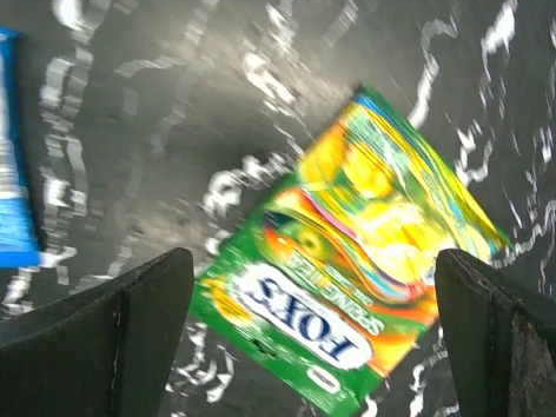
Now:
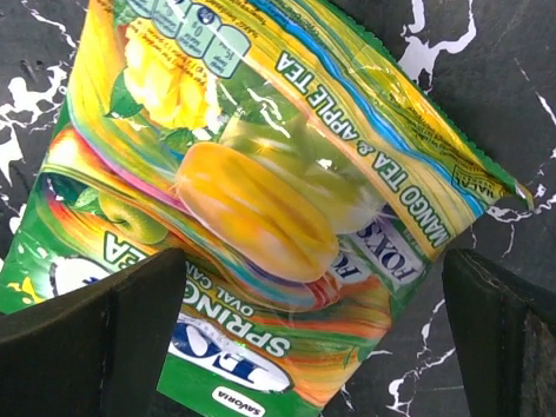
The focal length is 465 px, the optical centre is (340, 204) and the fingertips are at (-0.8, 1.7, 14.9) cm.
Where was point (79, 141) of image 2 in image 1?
[302, 196]
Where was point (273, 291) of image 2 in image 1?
[388, 288]
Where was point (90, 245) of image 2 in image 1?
[281, 257]
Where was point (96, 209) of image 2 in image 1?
[294, 235]
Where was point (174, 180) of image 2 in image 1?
[355, 220]
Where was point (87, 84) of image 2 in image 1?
[315, 167]
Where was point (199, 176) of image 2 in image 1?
[372, 220]
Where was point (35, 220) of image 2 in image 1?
[248, 239]
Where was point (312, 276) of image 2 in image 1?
[412, 279]
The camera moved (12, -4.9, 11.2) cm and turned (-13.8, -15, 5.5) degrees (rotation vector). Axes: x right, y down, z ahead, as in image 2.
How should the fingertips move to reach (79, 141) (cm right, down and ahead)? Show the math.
Match in image 1: (302, 196)
Lens distortion: small
With the camera's turn undone = (302, 196) rotated by (13.8, 15, -5.5) degrees = (420, 78)
Parallax in x = 420 - 79 = 341 px
Pixels from centre = 420 - 340 = 80 px
Depth = (focal length · move right - pixels from centre · move ahead) / parallax = (465 · 12 - 80 · 11.2) / 341 = (5580 - 896) / 341 = 4684 / 341 = 13.7 cm
Right of the camera = (x - centre x) · depth / focal length = (79 - 340) · 13.7 / 465 = -7.7 cm
Down from the camera = (y - centre y) · depth / focal length = (141 - 204) · 13.7 / 465 = -1.9 cm
From the fingertips = (right, down, depth) - fingertips = (-7.7, -1.9, 13.7) - (-0.8, 1.7, 14.9) = (-6.9, -3.6, -1.2) cm
Between the fingers? no
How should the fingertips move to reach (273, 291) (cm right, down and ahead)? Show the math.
Match in image 1: (388, 288)
Lens distortion: small
With the camera's turn undone = (388, 288) rotated by (13.8, 15, -5.5) degrees = (519, 165)
Parallax in x = 519 - 273 = 246 px
Pixels from centre = 519 - 340 = 179 px
Depth = (focal length · move right - pixels from centre · move ahead) / parallax = (465 · 12 - 179 · 11.2) / 246 = (5580 - 2004.8) / 246 = 3575.2 / 246 = 14.5 cm
Right of the camera = (x - centre x) · depth / focal length = (273 - 340) · 14.5 / 465 = -2.1 cm
Down from the camera = (y - centre y) · depth / focal length = (291 - 204) · 14.5 / 465 = 2.7 cm
From the fingertips = (right, down, depth) - fingertips = (-2.1, 2.7, 14.5) - (-0.8, 1.7, 14.9) = (-1.3, 1.0, -0.4) cm
Between the fingers? yes
